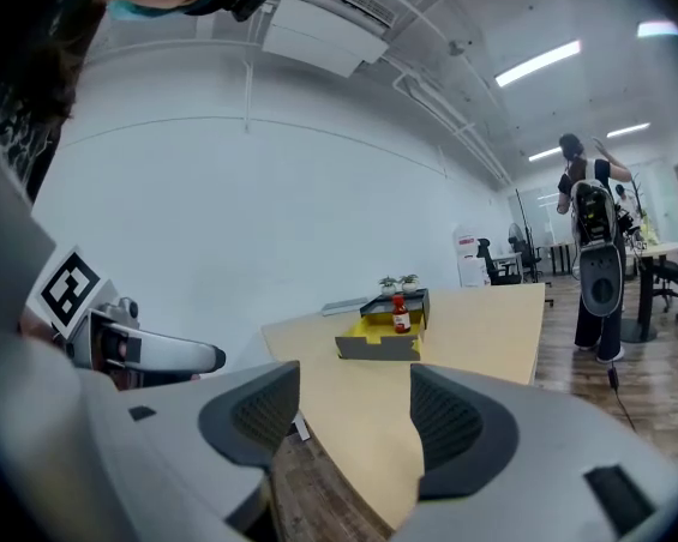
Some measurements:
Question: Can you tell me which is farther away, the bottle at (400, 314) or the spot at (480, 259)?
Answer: The spot at (480, 259)

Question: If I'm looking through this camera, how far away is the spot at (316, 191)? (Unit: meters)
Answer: ~1.24 metres

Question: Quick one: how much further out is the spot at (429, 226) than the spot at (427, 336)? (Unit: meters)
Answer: ~1.47 metres

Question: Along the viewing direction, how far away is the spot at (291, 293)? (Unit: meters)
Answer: ~1.07 metres

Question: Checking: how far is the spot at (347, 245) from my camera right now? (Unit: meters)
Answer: ~1.31 metres

